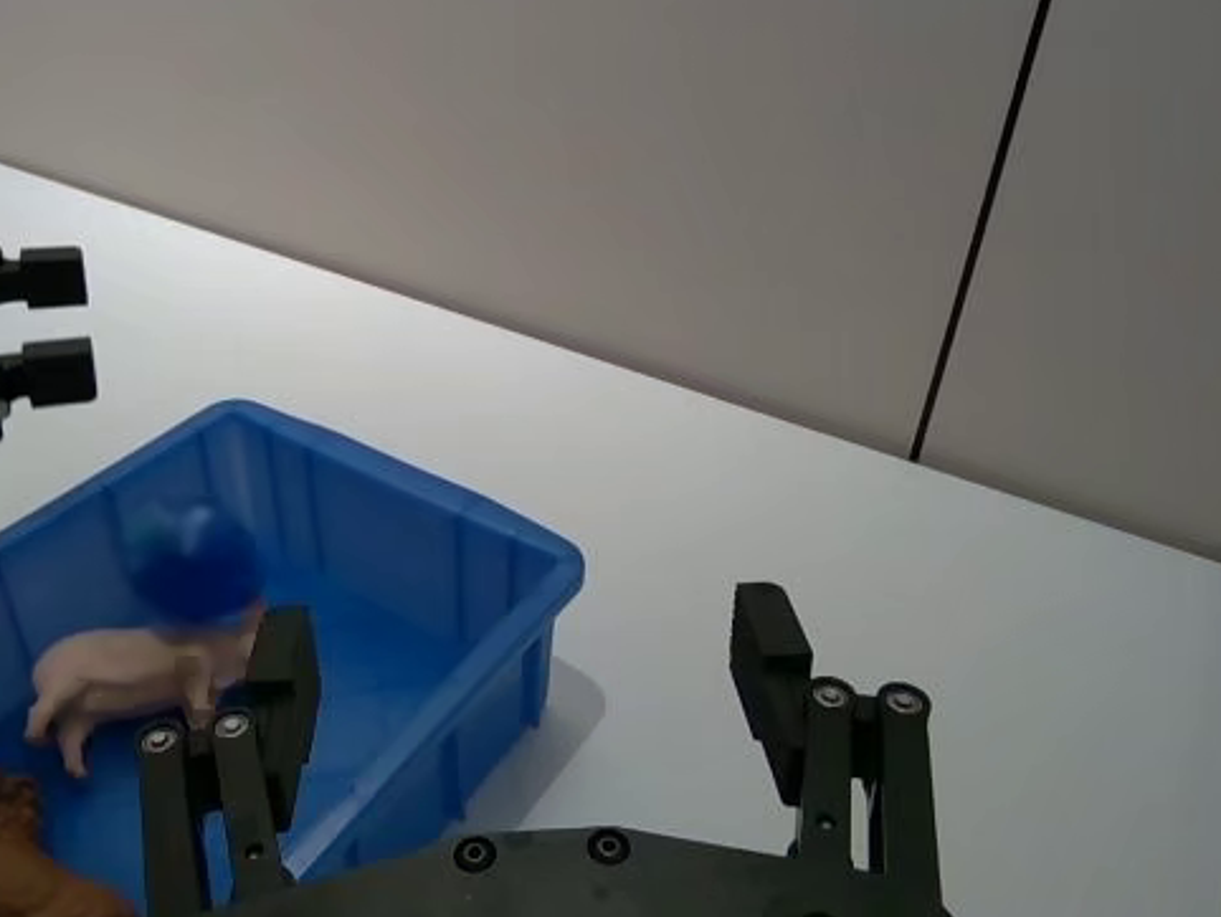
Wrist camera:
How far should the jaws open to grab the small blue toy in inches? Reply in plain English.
It's about 1.7 inches across.

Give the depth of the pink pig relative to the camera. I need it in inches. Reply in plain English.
About 13.7 inches.

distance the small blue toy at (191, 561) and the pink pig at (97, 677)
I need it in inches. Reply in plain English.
Best guess: 2.1 inches.

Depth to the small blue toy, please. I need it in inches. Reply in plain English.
I'd say 13.7 inches.

